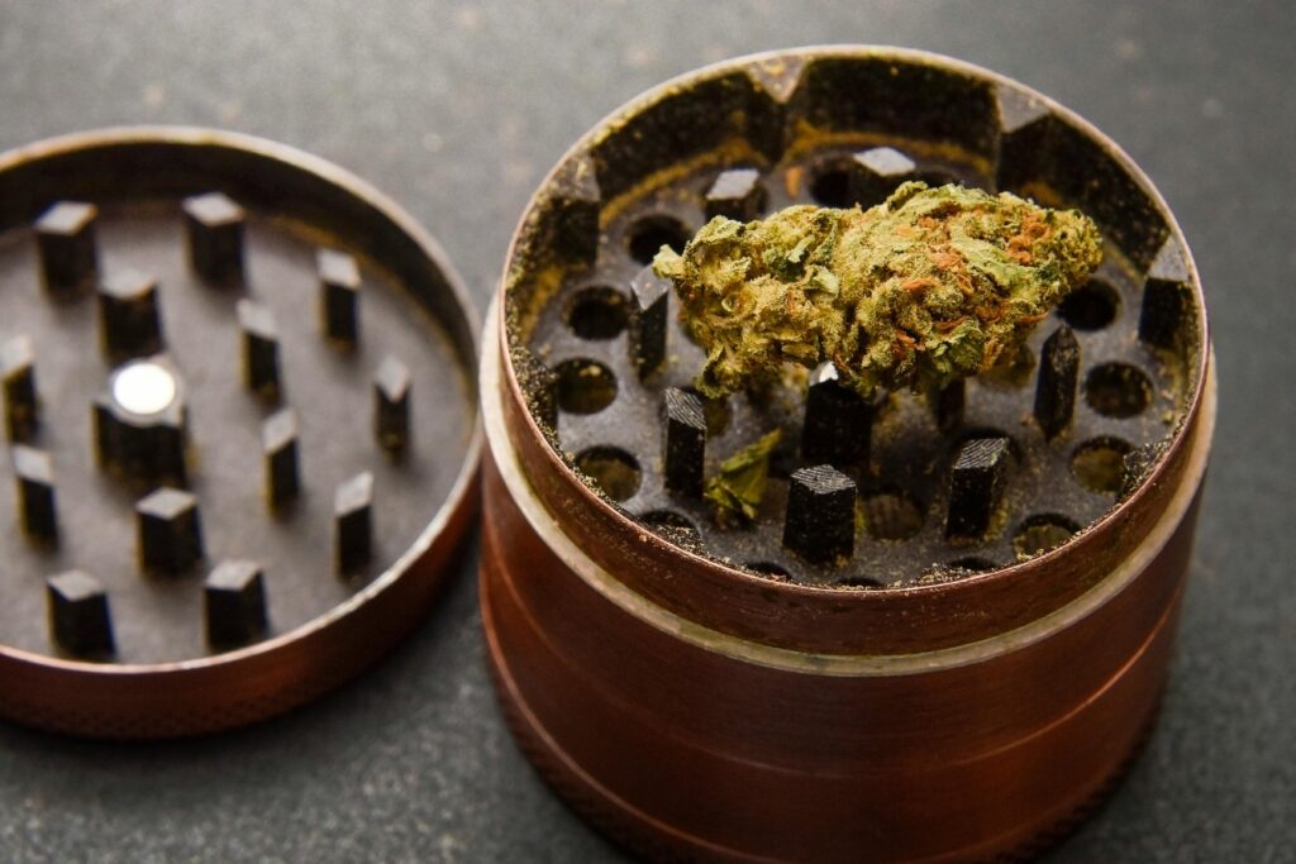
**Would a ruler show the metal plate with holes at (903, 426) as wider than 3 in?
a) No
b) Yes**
a

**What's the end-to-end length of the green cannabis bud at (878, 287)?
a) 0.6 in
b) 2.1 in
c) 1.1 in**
c

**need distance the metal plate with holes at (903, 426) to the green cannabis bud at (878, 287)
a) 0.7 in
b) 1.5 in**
a

